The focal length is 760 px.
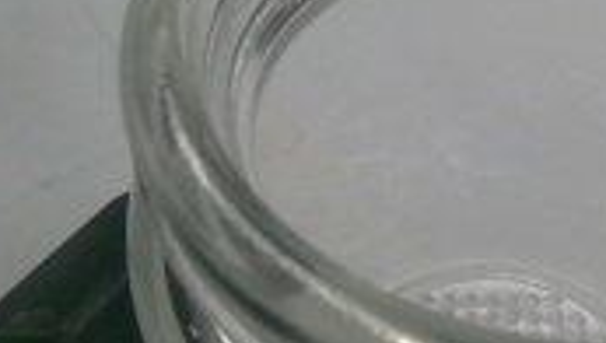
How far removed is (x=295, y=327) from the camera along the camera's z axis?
0.062 metres

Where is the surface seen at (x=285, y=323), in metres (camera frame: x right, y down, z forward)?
(-0.001, 0.012, 0.063)

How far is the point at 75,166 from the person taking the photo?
271 millimetres

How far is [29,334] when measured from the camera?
6.9 centimetres

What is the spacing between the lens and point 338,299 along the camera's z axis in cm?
6.1

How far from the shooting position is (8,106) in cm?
29.7

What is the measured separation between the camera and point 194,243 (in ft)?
0.228

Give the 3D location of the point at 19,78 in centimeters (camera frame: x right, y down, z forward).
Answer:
(-10.3, -3.5, 30.7)

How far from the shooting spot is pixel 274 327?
6.4 centimetres

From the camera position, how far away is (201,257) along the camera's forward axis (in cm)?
6.9

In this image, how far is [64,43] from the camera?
1.041ft

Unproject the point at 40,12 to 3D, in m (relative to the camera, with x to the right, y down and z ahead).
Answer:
(-0.104, -0.065, 0.334)
